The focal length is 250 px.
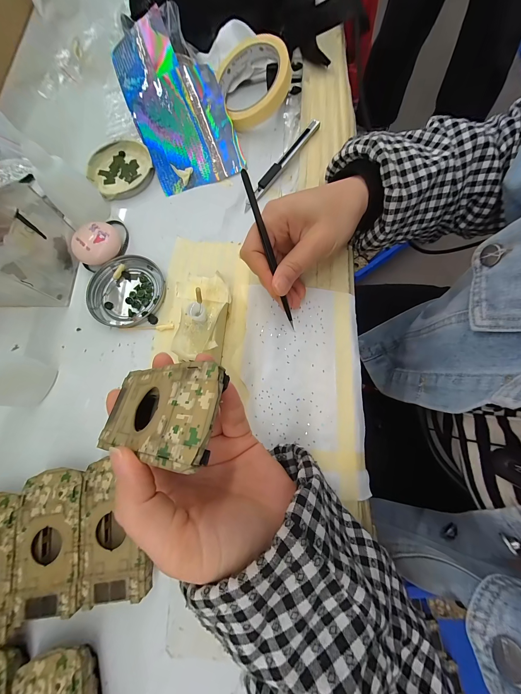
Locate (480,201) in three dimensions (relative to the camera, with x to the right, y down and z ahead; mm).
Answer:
(218, -145, 250)

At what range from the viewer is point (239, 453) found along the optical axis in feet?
0.564

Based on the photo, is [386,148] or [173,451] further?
[386,148]

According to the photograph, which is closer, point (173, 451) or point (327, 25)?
point (173, 451)

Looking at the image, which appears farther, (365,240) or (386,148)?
(365,240)

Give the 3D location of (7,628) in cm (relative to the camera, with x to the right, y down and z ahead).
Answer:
(-17.8, 19.8, 17.8)

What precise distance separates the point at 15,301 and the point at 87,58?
370 millimetres

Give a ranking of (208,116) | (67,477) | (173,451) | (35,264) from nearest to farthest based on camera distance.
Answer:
1. (173,451)
2. (67,477)
3. (35,264)
4. (208,116)

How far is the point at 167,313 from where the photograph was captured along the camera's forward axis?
26.0 cm

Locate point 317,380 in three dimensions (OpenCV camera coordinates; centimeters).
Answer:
(5.3, 3.1, 23.3)

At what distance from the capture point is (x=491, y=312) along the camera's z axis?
0.189 meters

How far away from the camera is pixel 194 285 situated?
229mm

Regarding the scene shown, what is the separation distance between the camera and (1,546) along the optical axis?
0.192 metres

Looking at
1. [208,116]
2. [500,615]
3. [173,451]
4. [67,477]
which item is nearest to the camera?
[173,451]

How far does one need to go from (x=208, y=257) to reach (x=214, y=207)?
0.219 feet

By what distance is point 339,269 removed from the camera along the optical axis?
10.24 inches

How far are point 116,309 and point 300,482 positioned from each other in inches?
9.41

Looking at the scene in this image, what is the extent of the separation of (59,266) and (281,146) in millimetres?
290

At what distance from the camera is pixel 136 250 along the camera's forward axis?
28.1 centimetres

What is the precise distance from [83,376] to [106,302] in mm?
79

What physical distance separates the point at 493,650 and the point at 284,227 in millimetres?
291

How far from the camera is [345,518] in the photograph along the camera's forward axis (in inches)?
6.48

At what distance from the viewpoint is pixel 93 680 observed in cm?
17.9
